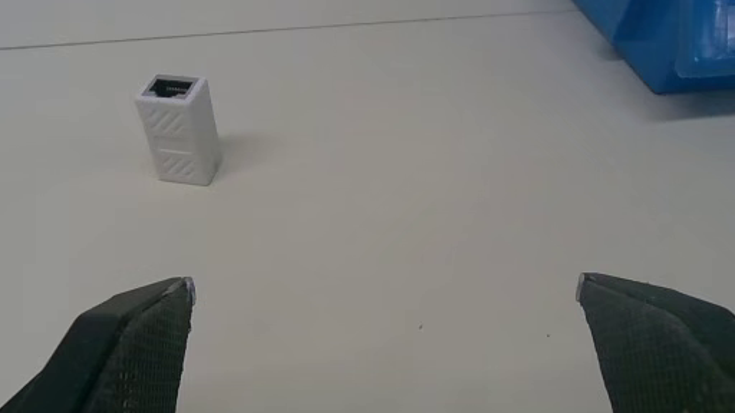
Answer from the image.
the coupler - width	0.03 meters
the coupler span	0.04 meters
